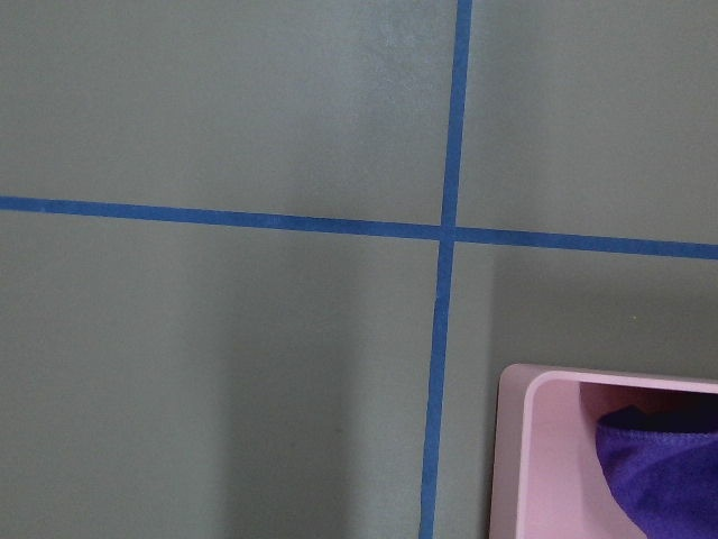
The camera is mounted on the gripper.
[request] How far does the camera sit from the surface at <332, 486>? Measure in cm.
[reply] I'd estimate 35.2 centimeters.
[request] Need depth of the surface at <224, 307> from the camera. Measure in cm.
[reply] About 36.3 centimeters from the camera.
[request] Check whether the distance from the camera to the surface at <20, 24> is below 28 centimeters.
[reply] no
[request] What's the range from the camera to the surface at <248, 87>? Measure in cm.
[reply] Roughly 37.0 centimeters from the viewpoint.
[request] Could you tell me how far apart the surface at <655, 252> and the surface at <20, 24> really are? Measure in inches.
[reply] My estimate is 19.0 inches.
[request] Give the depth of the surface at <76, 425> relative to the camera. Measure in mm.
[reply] The surface at <76, 425> sits about 365 millimeters away.
